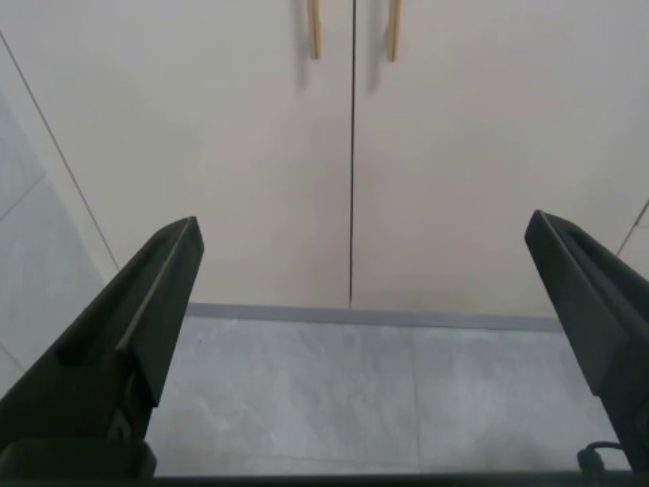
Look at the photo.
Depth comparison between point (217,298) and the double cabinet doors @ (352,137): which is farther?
point (217,298)

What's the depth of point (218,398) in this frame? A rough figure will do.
~29 in

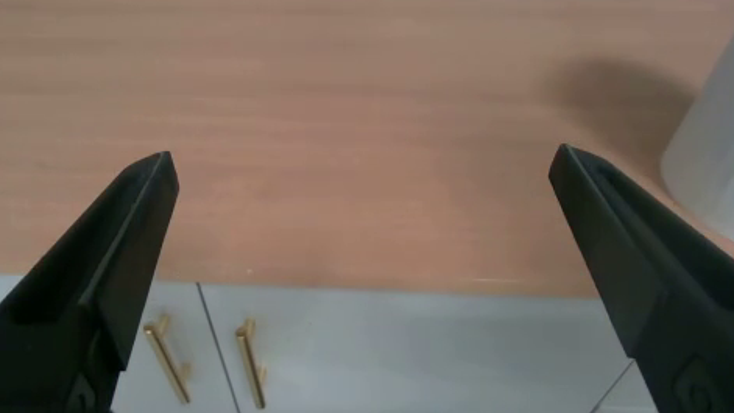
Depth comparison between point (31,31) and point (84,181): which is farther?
point (31,31)

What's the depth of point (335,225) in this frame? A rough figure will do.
~15 in

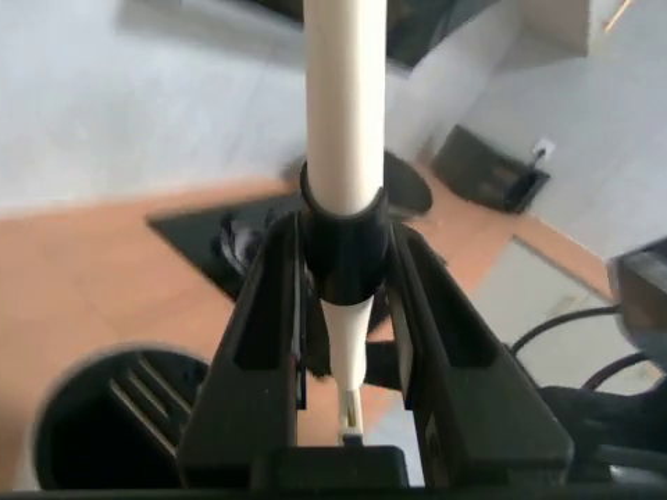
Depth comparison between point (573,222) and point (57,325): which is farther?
point (573,222)

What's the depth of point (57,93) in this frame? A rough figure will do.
~20 in

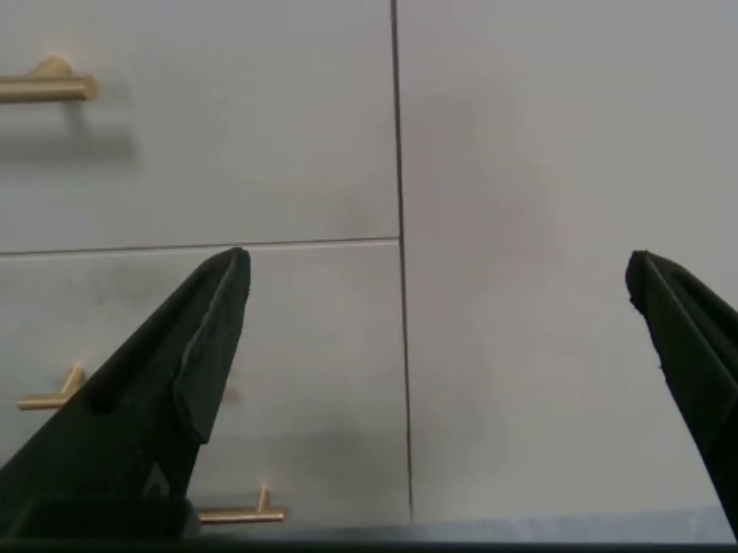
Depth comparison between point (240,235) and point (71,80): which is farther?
point (240,235)

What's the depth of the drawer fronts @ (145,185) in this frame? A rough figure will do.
~10 in

